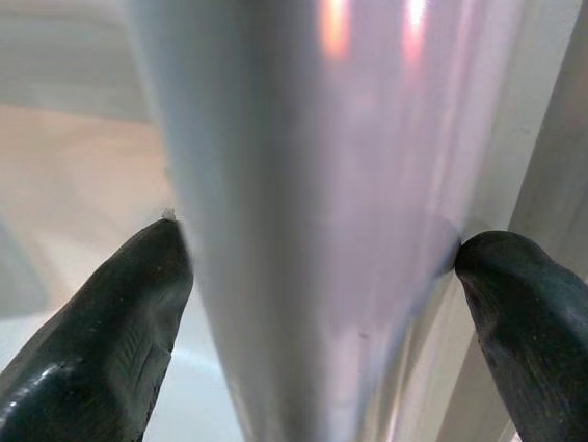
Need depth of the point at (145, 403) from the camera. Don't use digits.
Three inches.
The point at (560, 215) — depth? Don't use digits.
Three inches.
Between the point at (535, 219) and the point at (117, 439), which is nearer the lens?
The point at (117, 439).
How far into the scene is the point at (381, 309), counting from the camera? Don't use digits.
Three inches.
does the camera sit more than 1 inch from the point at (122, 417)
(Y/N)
Y.
